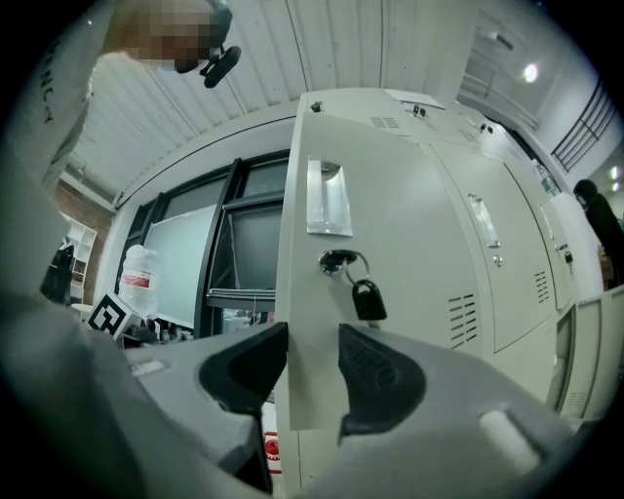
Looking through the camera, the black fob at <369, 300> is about 0.11 meters away.
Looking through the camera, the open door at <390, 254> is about 0.13 meters away.
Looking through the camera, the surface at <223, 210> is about 1.25 meters away.
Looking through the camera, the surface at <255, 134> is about 1.26 meters away.
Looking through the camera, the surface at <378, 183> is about 0.15 meters away.
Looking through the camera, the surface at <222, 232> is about 1.20 meters away.
